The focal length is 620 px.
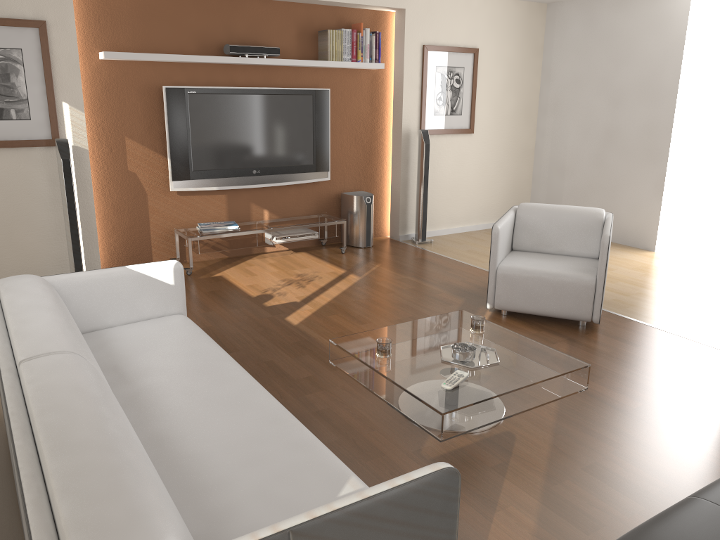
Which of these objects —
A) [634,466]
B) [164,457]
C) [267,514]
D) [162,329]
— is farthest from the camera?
[162,329]

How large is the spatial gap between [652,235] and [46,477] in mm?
6190

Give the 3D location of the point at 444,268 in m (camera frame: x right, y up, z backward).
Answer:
(0.76, 0.01, -5.62)

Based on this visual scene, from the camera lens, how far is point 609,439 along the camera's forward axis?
285 cm

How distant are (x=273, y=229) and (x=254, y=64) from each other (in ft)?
4.82

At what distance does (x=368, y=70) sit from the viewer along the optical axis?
6.28 metres

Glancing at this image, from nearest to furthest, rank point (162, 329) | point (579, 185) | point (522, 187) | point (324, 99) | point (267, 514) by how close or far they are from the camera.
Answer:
point (267, 514)
point (162, 329)
point (324, 99)
point (579, 185)
point (522, 187)

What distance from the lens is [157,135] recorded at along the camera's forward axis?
533 cm

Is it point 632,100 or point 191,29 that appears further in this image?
point 632,100

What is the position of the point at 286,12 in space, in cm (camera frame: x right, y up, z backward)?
(-67, 235, -568)

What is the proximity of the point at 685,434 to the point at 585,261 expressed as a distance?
1.79m

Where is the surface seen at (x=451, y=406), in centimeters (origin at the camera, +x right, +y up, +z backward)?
(37, -55, -252)

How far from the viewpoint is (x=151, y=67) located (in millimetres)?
5172

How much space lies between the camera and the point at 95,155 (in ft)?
16.7

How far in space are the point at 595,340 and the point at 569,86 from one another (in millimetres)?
3913

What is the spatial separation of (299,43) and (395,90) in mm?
1110

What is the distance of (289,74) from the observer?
5.84 metres

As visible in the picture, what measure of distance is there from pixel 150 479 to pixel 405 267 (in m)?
4.37

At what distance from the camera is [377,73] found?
6346 millimetres

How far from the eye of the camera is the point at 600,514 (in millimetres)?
2344

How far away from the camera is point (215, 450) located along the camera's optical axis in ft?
6.73

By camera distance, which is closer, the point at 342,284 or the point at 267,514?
the point at 267,514
